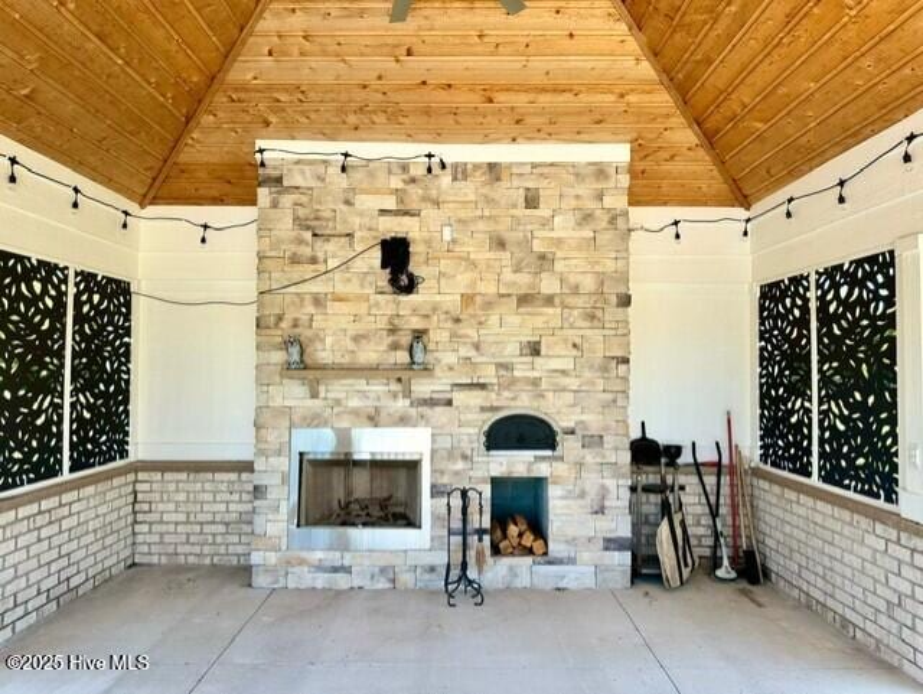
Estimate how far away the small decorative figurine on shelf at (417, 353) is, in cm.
429.7
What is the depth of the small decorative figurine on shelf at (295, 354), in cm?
427.3
